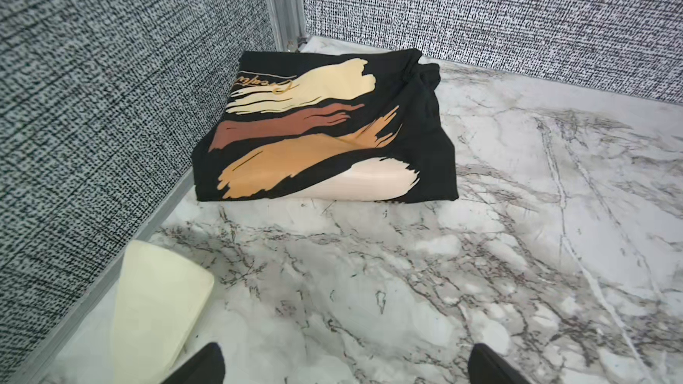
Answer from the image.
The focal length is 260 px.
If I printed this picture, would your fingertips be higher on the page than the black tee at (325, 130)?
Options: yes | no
no
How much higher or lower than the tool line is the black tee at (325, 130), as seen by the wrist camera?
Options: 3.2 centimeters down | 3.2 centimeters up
3.2 centimeters up
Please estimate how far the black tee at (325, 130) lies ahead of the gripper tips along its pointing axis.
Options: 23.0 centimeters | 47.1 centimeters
23.0 centimeters
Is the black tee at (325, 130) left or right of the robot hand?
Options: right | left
left
